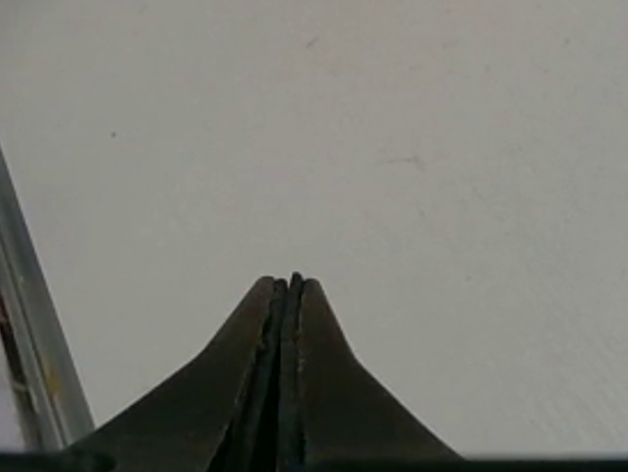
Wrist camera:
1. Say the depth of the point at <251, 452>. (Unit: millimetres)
The depth is 82mm.
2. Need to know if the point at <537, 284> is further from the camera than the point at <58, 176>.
No
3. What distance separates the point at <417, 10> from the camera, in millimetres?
Somewhere near 435mm.
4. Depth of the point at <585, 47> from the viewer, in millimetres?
378mm or so.
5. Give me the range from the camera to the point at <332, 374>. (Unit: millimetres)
Roughly 101mm from the viewpoint.
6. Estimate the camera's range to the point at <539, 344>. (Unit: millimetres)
It's about 347mm away.
